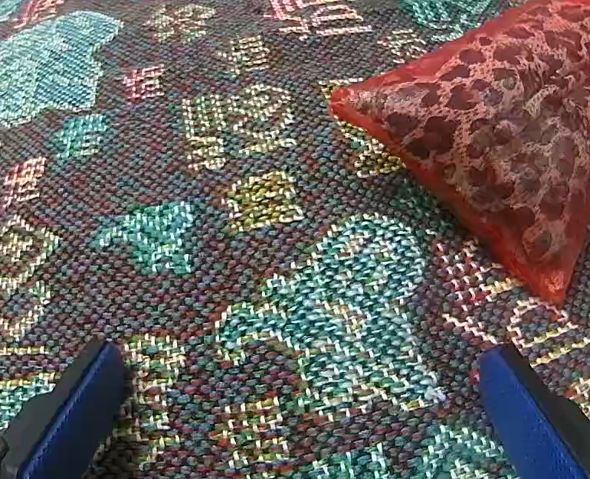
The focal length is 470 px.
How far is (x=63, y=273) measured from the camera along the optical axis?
0.131m

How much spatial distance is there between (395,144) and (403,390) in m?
0.065

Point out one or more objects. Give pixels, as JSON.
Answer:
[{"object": "red mesh pouch", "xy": [509, 125]}]

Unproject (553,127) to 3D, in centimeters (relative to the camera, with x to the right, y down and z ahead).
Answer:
(7.0, -3.0, 11.2)

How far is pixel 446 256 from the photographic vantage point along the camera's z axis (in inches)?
5.24

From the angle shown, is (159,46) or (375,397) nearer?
(375,397)

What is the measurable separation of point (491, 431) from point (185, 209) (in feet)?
0.353

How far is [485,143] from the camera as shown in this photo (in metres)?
0.114

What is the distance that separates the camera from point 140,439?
0.343ft

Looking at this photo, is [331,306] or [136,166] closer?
[331,306]

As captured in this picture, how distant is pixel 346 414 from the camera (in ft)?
0.355

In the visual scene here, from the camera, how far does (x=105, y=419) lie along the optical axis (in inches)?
3.76

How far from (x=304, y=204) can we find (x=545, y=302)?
3.07 inches

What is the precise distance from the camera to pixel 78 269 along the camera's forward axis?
13.1 centimetres

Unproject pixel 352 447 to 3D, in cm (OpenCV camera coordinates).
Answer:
(1.4, 4.9, 10.4)

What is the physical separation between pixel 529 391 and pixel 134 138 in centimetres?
14.8

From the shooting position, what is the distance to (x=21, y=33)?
21.3cm

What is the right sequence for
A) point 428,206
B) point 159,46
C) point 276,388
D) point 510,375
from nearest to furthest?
point 510,375
point 276,388
point 428,206
point 159,46
